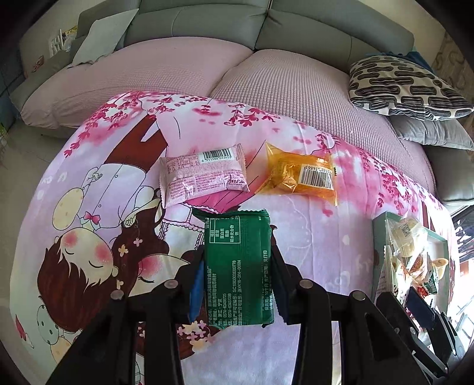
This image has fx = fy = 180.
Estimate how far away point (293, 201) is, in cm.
22.1
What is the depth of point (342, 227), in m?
0.210
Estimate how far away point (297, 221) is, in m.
0.209
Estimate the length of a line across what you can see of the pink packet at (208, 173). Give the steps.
Real size ≈ 10.1 cm
Edges: (159, 183), (245, 167)
Apparent size = √((245 − 159)² + (183 − 167)²) = 87 px
